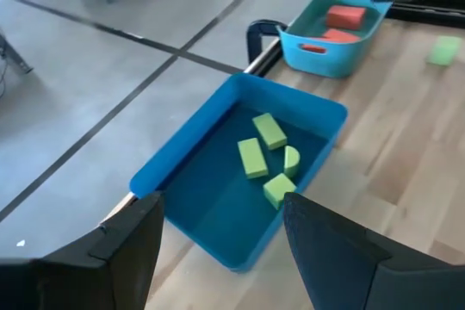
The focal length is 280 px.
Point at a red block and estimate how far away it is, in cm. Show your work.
Location: (344, 17)
Opposite edges: (326, 15), (362, 19)
Size in pixels = sqrt((362 - 326)^2 + (19 - 15)^2) = 36 px
Actual size ≈ 6.6 cm
Distance = focal length * actual size / size in pixels = 280 * 6.6 / 36 = 51.3 cm
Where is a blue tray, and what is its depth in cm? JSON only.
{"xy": [220, 209], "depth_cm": 39.0}
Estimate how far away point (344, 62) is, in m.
0.445
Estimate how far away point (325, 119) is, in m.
0.391
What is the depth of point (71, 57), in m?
2.656
